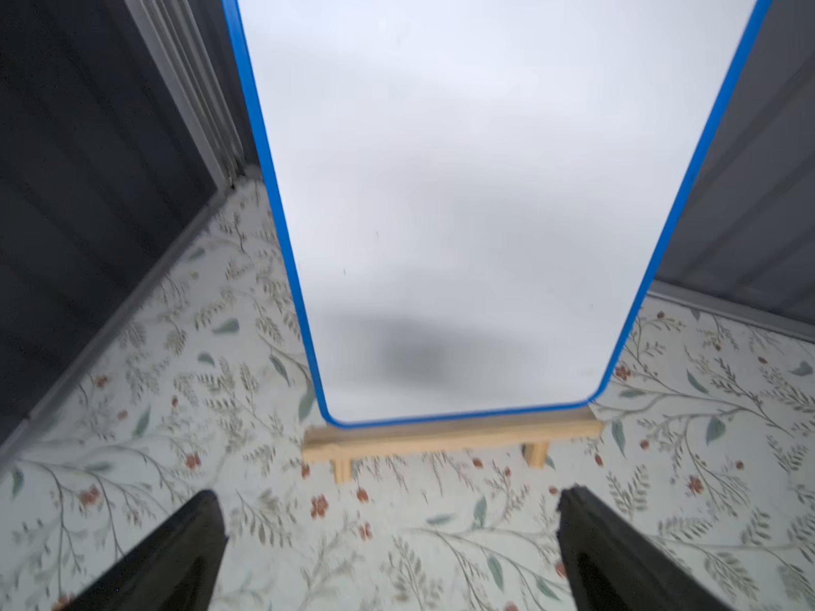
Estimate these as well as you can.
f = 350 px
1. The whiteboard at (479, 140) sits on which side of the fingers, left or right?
right
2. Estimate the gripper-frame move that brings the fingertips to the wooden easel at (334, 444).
left: 3.9 cm / down: 11.4 cm / forward: 12.8 cm
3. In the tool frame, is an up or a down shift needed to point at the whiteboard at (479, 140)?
up
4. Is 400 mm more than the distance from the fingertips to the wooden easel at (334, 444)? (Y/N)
Y
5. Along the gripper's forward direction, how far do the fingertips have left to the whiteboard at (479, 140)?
11.6 cm
